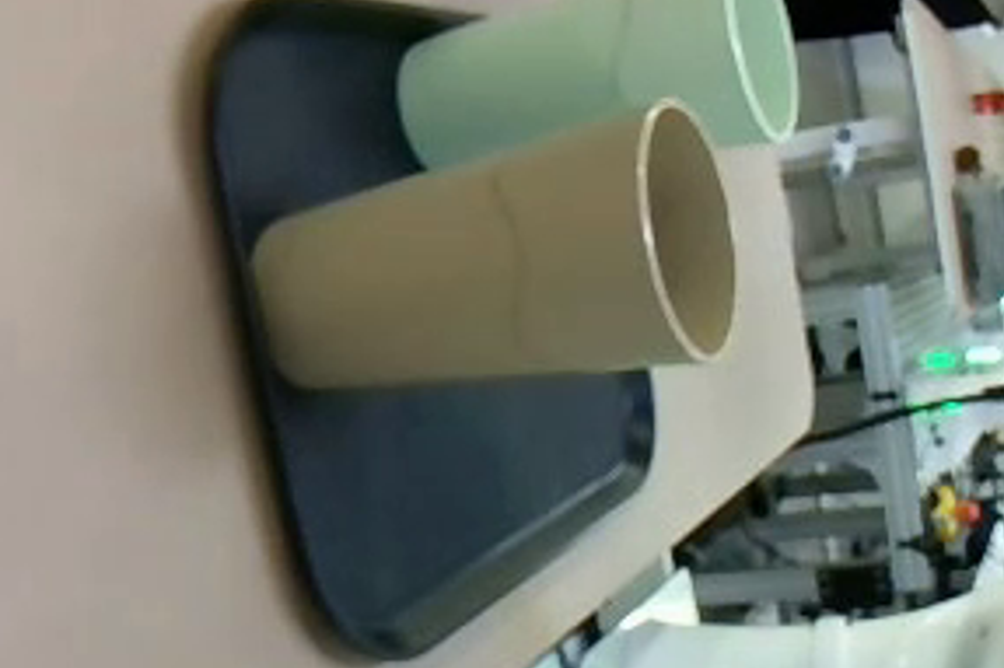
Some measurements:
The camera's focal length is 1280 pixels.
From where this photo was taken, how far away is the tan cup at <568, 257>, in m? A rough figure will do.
0.38 metres.
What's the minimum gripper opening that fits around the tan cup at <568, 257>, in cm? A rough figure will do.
About 7 centimetres, judging by the image.
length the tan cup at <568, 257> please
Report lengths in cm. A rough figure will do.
About 16 centimetres, I think.
